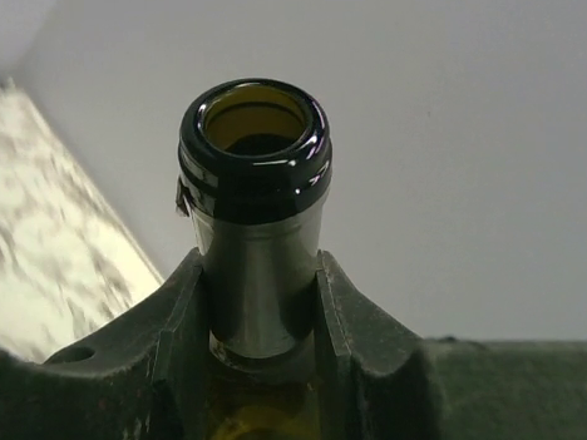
What's the distance to the wine bottle at x=256, y=161 from the camera position (cm)?
8.9
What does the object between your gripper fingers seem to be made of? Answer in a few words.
Dark greenish-brown glass
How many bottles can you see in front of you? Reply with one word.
One
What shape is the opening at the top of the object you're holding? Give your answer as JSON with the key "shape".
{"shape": "round"}
